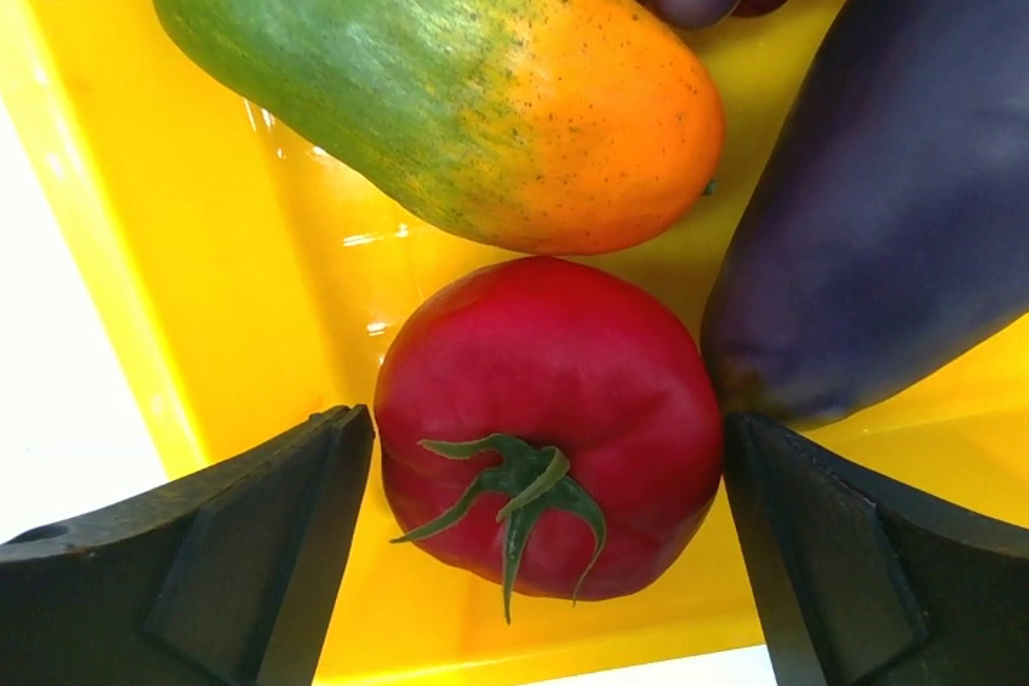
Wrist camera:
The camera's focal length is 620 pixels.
Sliding the round red toy tomato located at x=546, y=413 toward the eggplant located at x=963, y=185? Push it right or left, as the camera sees it?
Options: right | left
=> right
A guess about which side of the eggplant the round red toy tomato located at x=546, y=413 is on turned out correct. Which side was guessed, left or right?
Options: left | right
=> left
Printing this photo line by line beginning at the top, would the round red toy tomato located at x=546, y=413 start printing earlier than the eggplant?
Options: no | yes
=> no
